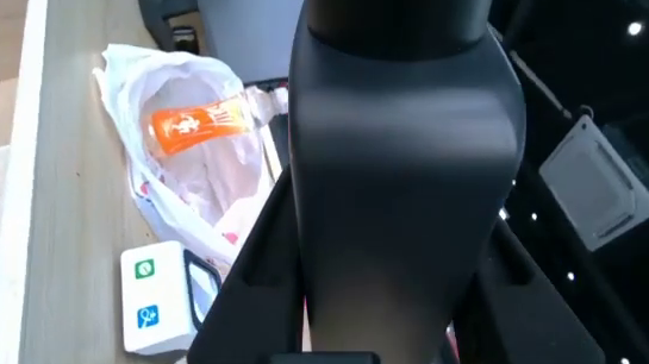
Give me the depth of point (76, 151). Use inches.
14.9 inches

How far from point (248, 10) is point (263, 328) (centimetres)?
100.4 centimetres

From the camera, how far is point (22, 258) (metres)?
0.268 metres

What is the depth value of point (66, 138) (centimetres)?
37.0 centimetres

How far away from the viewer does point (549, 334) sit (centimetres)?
6.8 centimetres

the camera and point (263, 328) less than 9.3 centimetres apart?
yes

